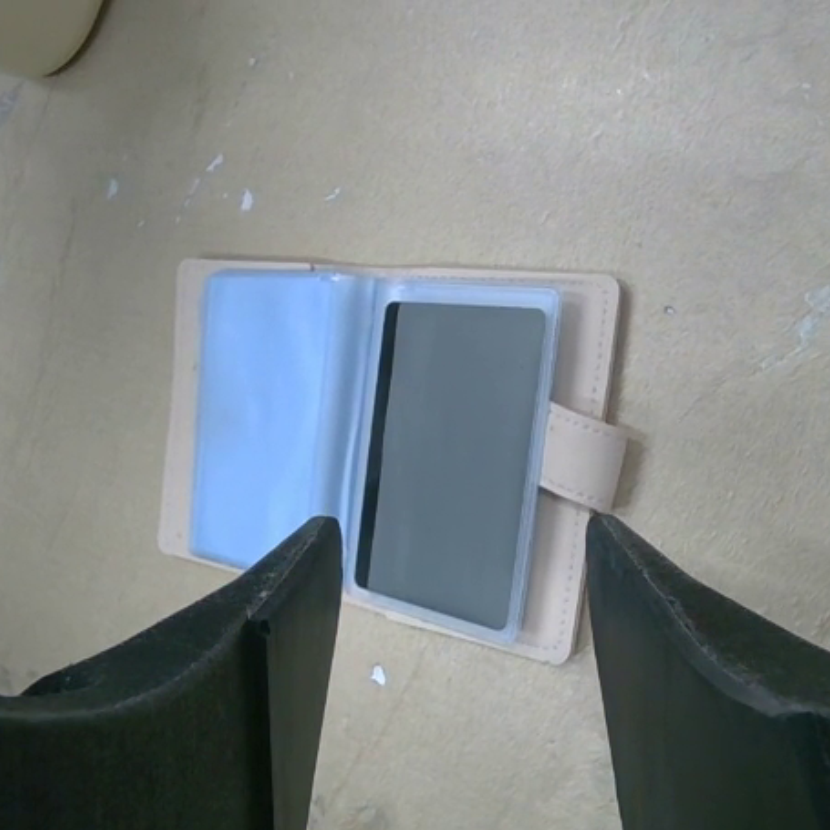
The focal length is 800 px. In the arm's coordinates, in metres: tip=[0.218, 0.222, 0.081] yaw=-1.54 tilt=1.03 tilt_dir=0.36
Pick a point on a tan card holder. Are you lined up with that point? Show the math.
Tan card holder: at (591, 456)
Going straight down, the gripper lands at: (594, 520)
Offset right in the image ≈ 0.004 m
Offset up in the image ≈ 0.017 m
Image right, in the arm's axes = (cos(yaw), sin(yaw)) = (cos(-1.54), sin(-1.54)) = (0.031, -1.000)
Image up, in the arm's axes = (-sin(yaw), cos(yaw)) = (1.000, 0.031)
Move = offset right × image right + offset up × image up = 0.004 × (0.031, -1.000) + 0.017 × (1.000, 0.031) = (0.017, -0.003) m
Target = tip + move = (0.218, 0.222) + (0.017, -0.003) = (0.235, 0.219) m
Distance to move = √(0.017² + (-0.003)²) = 0.017 m
Lined up (within 0.02 m)? 0.017 < 0.02, so yes
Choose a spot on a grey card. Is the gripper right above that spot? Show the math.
Grey card: at (449, 456)
Going straight down, the gripper lands at: (594, 520)
Offset right in the image ≈ -0.037 m
Offset up in the image ≈ 0.017 m
Image right, in the arm's axes = (cos(yaw), sin(yaw)) = (cos(-1.54), sin(-1.54)) = (0.031, -1.000)
Image up, in the arm's axes = (-sin(yaw), cos(yaw)) = (1.000, 0.031)
Move = offset right × image right + offset up × image up = -0.037 × (0.031, -1.000) + 0.017 × (1.000, 0.031) = (0.016, 0.038) m
Target = tip + move = (0.218, 0.222) + (0.016, 0.038) = (0.234, 0.260) m
Distance to move = √(0.016² + 0.038²) = 0.041 m
Lined up (within 0.02 m)? 0.041 ≥ 0.02, so no
